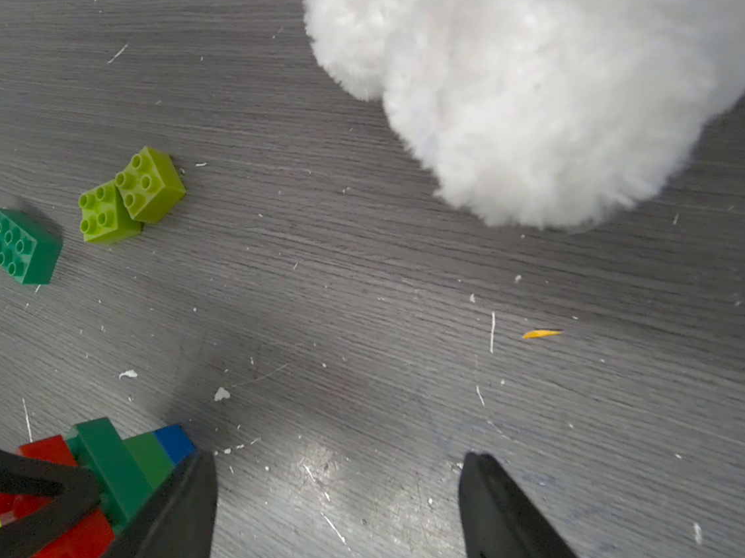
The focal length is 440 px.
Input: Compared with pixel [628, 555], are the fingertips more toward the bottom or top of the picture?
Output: The fingertips are nearer the top of the picture than pixel [628, 555].
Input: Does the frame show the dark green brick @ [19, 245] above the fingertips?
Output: Yes.
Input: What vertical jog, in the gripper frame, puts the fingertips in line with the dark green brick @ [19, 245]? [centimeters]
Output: Go 7.0 cm down.
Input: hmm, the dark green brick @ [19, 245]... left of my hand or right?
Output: Should be left.
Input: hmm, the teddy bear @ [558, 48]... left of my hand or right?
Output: Should be right.
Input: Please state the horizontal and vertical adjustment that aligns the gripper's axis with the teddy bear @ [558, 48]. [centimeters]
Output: The gripper should go 3.3 cm right and 7.9 cm up.
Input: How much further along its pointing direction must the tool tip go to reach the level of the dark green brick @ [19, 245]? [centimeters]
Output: Around 21.6 cm forward.
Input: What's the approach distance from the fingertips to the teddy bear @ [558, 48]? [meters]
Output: Estimated 0.012 m.
